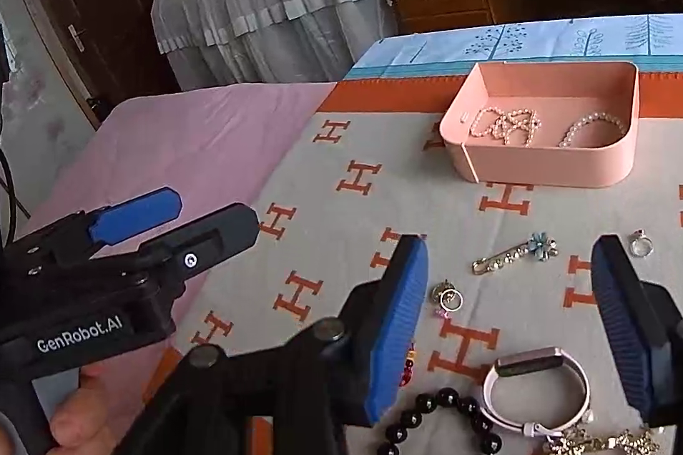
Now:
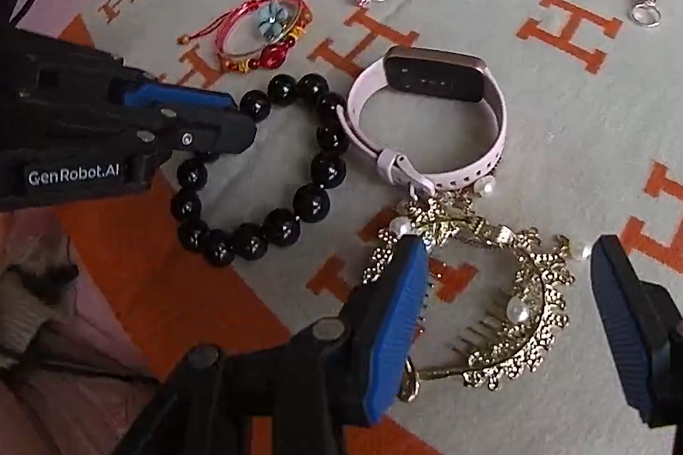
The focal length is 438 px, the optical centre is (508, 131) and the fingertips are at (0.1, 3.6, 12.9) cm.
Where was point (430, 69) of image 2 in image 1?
[525, 363]
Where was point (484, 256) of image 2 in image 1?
[605, 453]
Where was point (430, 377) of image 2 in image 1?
out of view
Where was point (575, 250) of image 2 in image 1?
[653, 429]
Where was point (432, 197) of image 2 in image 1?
[562, 437]
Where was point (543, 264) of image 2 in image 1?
[639, 446]
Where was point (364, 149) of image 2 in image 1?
[511, 428]
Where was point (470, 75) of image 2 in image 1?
[552, 358]
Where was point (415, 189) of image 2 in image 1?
[551, 437]
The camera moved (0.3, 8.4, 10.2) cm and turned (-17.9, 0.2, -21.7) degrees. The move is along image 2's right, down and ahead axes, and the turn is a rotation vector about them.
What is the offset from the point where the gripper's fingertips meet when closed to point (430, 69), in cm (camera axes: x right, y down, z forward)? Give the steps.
Match in image 1: (525, 363)
Lens distortion: too large to triangulate
Depth ≈ 17.8 cm
Right of the camera ≈ -3.3 cm
Down from the camera ≈ -2.6 cm
From the fingertips = (right, down, depth) − fingertips = (-3.3, -2.6, 17.8) − (0.1, 3.6, 12.9) = (-3.4, -6.2, 4.9) cm
If I closed now, would that point be between the fingertips? no
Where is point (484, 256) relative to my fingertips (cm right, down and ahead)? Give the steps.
Match in image 1: (605, 453)
Lens distortion: too large to triangulate
Depth ≈ 15.6 cm
Right of the camera ≈ -0.9 cm
Down from the camera ≈ 4.6 cm
From the fingertips = (right, down, depth) − fingertips = (-0.9, 4.6, 15.6) − (0.1, 3.6, 12.9) = (-1.0, 1.0, 2.7) cm
If I closed now, would that point be between the fingertips? no
